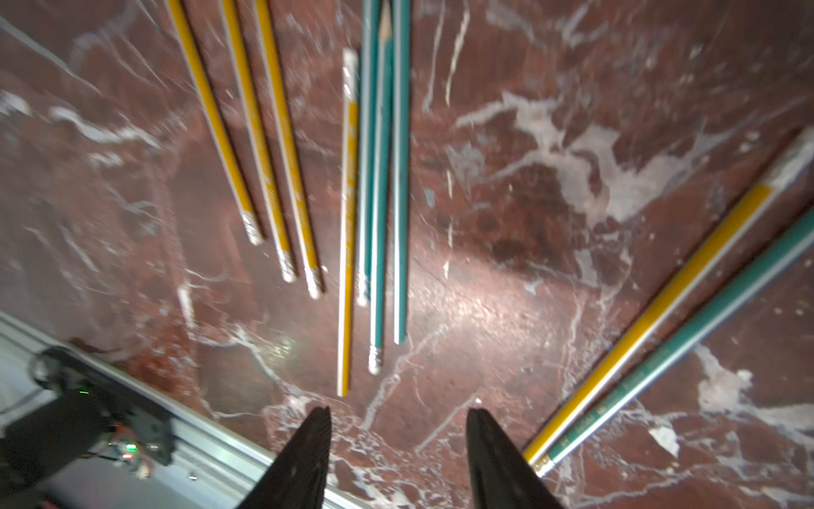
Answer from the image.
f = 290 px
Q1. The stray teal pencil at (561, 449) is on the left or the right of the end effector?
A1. From what I can see, right.

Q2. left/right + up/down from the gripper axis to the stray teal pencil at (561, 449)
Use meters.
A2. You'd move 0.086 m to the right and 0.067 m down.

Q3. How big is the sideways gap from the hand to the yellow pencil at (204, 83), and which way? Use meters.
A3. Roughly 0.112 m to the left.

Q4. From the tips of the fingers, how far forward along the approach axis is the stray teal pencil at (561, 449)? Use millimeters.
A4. Around 32 mm forward.

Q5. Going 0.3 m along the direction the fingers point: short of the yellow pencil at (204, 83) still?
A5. No.

